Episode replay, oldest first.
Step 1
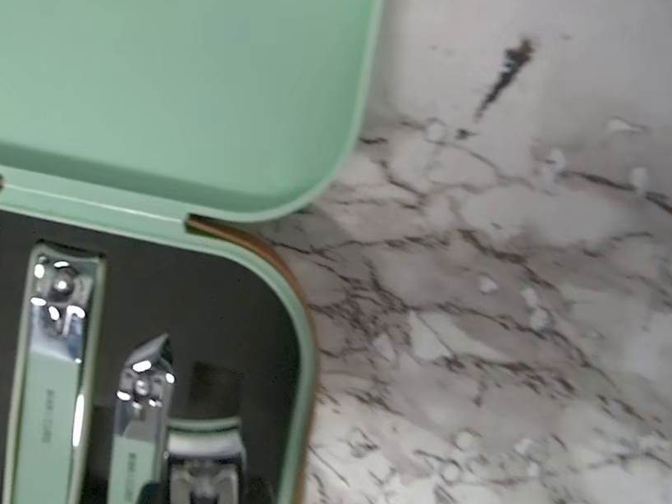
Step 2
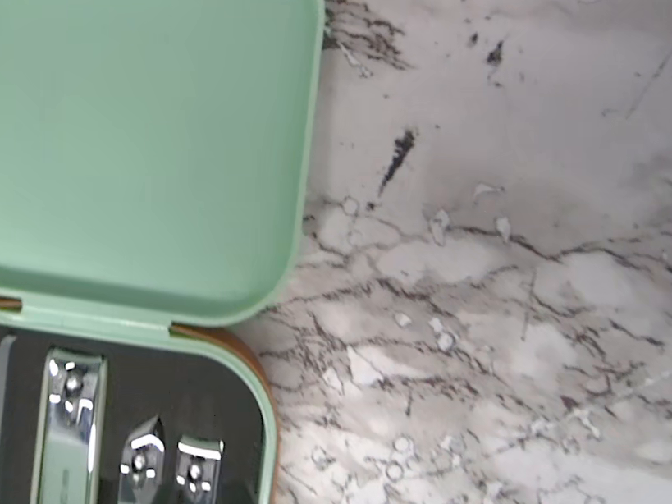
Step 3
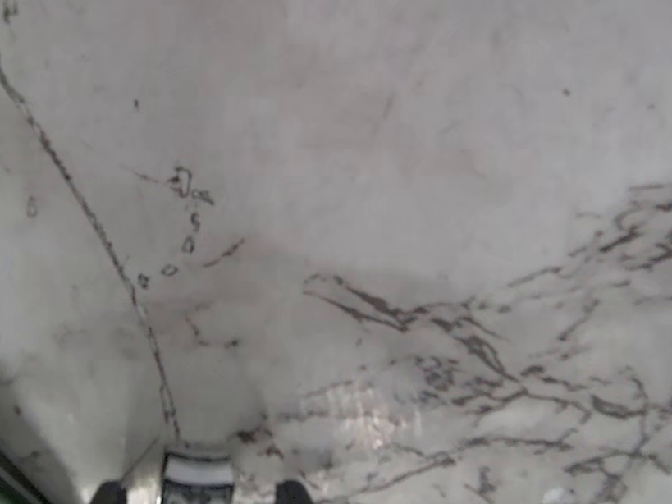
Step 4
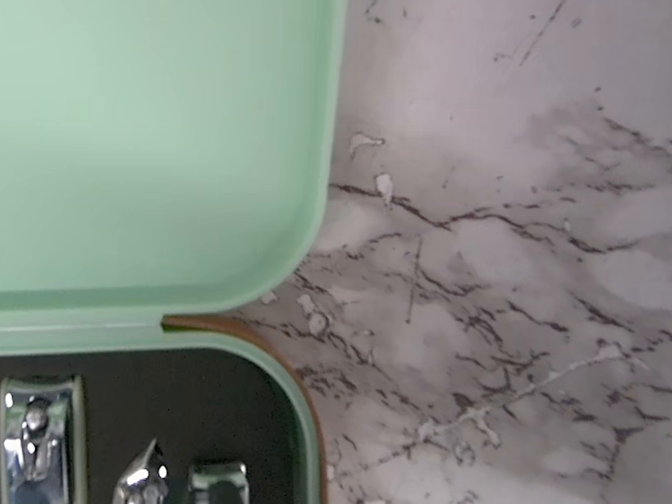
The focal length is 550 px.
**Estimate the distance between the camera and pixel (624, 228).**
0.164m

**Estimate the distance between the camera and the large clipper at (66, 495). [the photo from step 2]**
0.151m

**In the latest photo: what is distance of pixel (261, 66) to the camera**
0.082m

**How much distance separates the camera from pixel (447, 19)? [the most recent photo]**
0.150m

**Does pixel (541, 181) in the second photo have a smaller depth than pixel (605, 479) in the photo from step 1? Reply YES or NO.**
NO

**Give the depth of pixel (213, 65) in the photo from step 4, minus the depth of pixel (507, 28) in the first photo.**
-0.056m

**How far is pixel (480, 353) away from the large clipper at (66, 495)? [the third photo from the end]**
0.129m

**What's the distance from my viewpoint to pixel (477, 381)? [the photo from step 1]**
0.146m

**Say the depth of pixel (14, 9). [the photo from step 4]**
0.068m

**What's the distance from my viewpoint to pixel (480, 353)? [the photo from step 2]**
0.185m

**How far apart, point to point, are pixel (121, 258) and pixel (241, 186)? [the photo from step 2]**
0.042m

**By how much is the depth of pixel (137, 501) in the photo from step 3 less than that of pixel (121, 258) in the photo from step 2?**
0.057m

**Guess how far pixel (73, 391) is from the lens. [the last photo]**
0.113m

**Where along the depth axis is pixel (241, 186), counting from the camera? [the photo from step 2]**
0.166m

